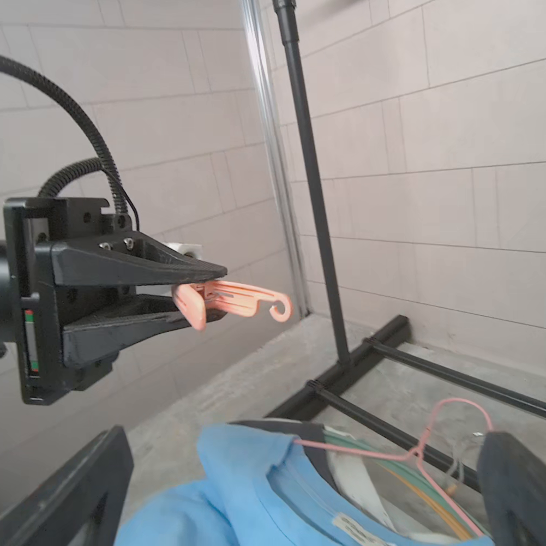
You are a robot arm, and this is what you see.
Query: For the coral clothespin seen at x=241, y=304, what's the left/right correction for the gripper? Reply in plain English.
Result: It comes to 3.4 cm left.
Query: How far away from the viewer does the coral clothespin seen at x=241, y=304 sit? Reply in plain English.
Result: About 20.1 cm.
